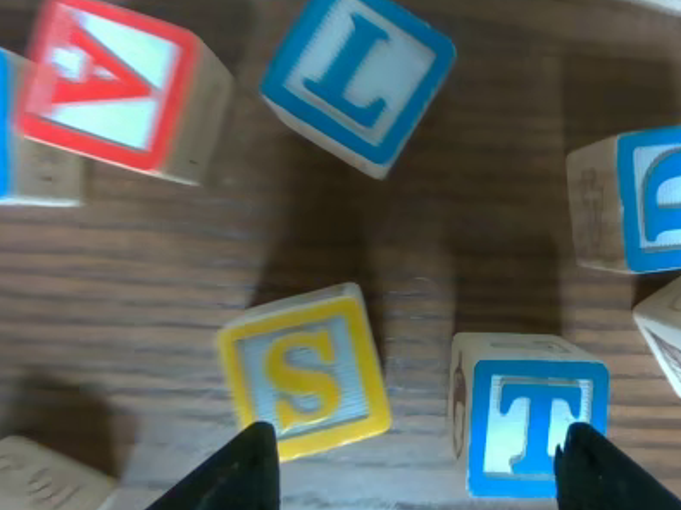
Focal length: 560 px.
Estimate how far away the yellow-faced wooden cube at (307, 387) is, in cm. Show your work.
Actual size ≈ 3.2 cm
Edges: (284, 301), (324, 451)
Size in the image = √((324 - 284)² + (451 - 301)²) = 155 px
Distance from the camera = focal length · actual size / size in the image = 560 · 3.2 / 155 = 11.6 cm
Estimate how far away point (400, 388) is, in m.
0.148
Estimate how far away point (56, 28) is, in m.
0.108
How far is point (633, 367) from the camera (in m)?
0.154
